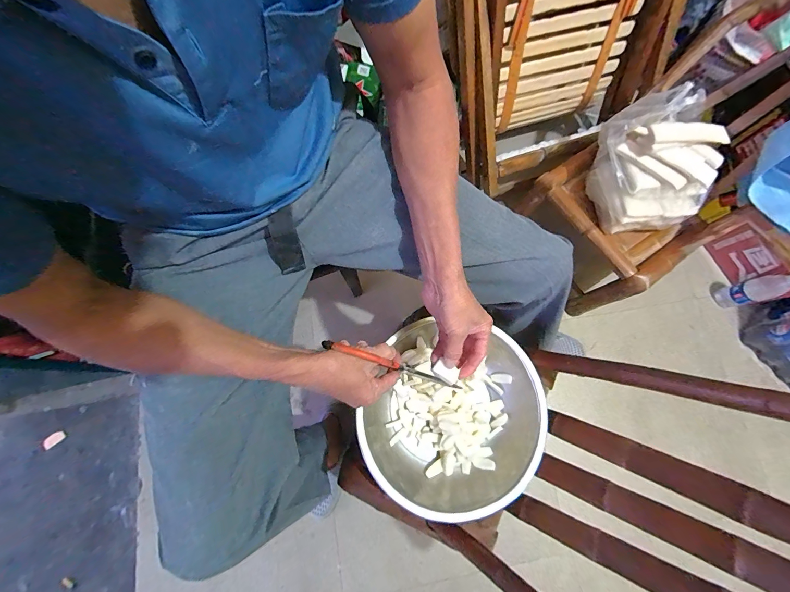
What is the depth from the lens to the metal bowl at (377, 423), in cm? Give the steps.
Edges: (430, 317), (430, 521)
True size across the line of sight ≈ 39.3 cm
Size in the image = 521 − 317 = 204 px
Focal length ≈ 340 px
Distance = focal length × true size / size in the image = 340 × 39.3 / 204 = 65.5 cm
